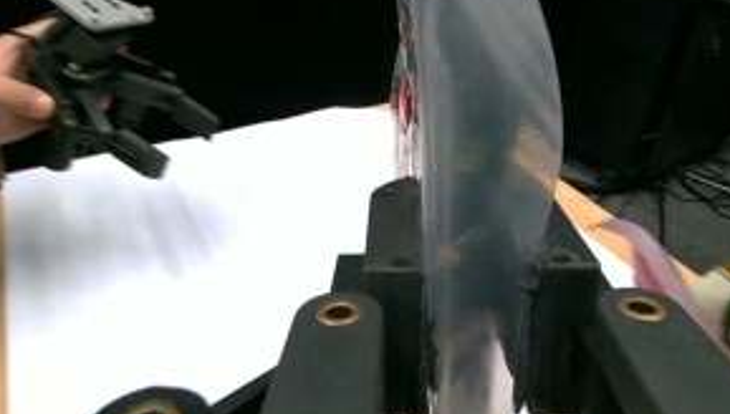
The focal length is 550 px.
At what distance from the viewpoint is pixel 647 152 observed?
1.682 m

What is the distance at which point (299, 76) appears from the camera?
59.07 inches

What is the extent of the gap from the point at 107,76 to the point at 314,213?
229 mm

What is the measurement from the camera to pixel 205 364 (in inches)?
16.70

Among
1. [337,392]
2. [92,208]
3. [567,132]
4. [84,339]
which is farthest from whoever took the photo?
[567,132]

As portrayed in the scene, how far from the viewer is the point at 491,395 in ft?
0.272

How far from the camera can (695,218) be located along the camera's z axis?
1687mm

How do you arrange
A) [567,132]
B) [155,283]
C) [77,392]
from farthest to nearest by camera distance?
[567,132], [155,283], [77,392]

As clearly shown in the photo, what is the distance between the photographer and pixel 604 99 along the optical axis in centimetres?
166.2

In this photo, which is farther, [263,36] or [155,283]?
[263,36]

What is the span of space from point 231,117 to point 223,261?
0.995 metres

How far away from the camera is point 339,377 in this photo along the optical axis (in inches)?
2.43

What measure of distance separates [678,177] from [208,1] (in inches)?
64.30

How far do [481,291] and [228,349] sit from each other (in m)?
0.391

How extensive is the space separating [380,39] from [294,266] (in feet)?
3.899

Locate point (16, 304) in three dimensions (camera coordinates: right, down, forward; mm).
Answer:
(-284, 79, 474)

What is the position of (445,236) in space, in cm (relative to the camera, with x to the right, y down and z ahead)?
(1.1, 0.4, 7.3)

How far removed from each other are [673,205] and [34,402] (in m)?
1.829

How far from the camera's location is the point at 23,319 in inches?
18.16

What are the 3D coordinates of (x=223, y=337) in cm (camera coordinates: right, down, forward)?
(-11.0, 10.2, 44.6)

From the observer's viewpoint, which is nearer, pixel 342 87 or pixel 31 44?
pixel 31 44

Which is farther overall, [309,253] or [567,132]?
[567,132]

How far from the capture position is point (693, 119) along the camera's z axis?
1.686 m
